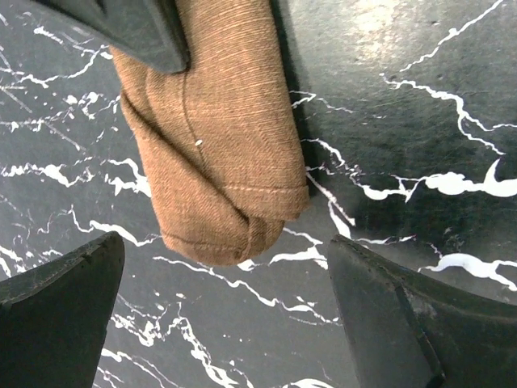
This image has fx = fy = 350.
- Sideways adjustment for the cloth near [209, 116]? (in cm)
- Left: 0.6 centimeters
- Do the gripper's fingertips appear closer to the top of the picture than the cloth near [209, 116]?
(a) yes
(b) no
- b
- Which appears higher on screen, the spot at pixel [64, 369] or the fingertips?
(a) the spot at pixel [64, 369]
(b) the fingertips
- b
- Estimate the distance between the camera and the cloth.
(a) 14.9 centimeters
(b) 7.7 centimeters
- a
